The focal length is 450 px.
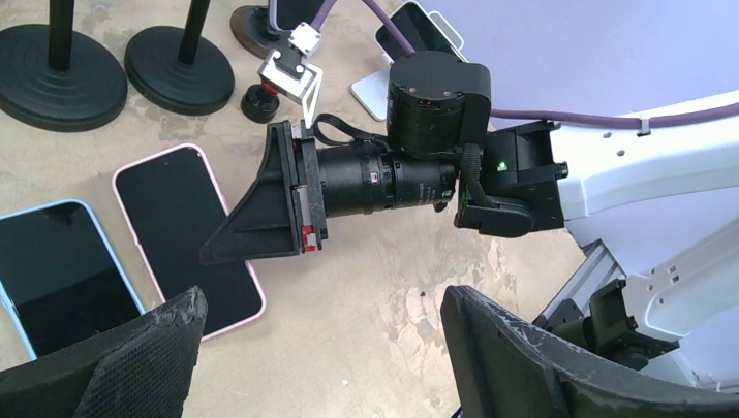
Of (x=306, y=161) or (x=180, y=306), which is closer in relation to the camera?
(x=180, y=306)

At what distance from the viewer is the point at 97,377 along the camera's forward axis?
8.2cm

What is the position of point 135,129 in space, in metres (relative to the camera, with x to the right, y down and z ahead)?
(-0.224, -0.076, 0.417)

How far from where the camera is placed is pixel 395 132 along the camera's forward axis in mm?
317

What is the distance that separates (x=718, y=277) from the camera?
394mm

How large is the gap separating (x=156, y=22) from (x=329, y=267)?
0.34m

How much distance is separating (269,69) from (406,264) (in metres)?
0.29

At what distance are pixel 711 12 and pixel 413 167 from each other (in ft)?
1.80

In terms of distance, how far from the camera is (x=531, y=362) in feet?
0.29

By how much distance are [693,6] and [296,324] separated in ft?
2.18

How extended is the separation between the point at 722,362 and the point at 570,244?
1.000ft

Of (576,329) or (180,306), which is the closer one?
(180,306)

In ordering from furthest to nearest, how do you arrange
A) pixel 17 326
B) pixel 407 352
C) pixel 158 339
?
pixel 407 352, pixel 17 326, pixel 158 339

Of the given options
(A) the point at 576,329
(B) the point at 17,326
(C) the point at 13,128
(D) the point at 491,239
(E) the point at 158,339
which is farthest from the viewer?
(D) the point at 491,239

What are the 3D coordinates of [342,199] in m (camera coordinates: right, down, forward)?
(-0.021, -0.007, 0.335)

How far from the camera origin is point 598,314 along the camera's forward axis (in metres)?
0.51

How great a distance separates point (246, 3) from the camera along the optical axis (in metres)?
0.59

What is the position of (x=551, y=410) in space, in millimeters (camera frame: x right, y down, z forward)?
(33, 37, 80)

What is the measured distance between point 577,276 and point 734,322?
248 millimetres

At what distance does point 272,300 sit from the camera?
0.41 m

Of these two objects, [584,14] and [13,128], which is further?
[584,14]

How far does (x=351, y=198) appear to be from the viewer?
13.26 inches

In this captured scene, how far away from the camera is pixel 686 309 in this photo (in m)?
0.42
